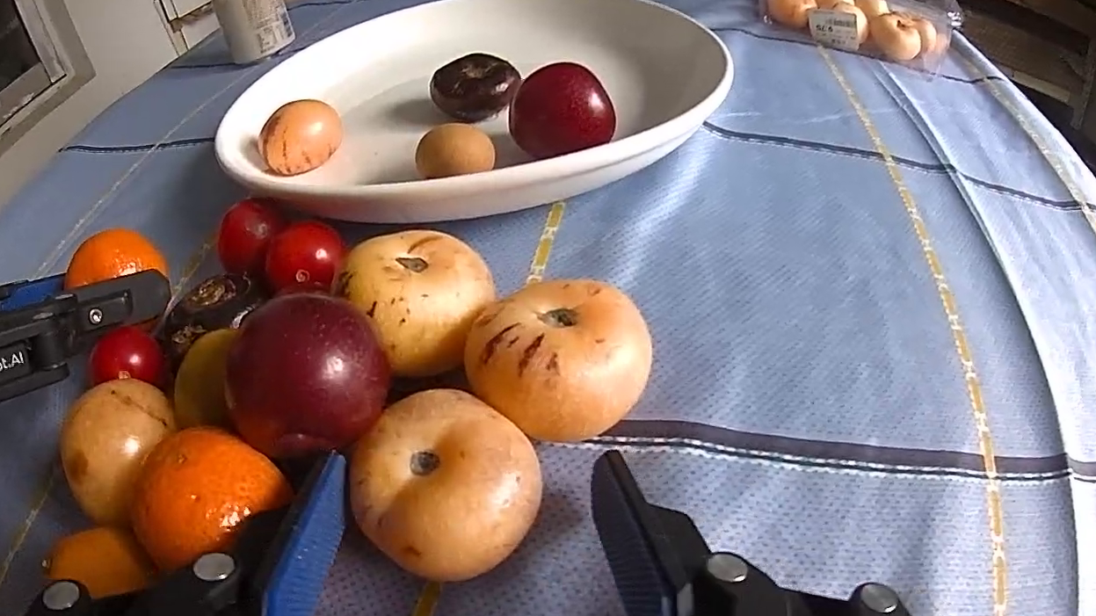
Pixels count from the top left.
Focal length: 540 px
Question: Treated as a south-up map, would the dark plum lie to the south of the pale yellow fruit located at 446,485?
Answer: yes

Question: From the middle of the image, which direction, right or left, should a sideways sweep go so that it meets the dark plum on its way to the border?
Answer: left

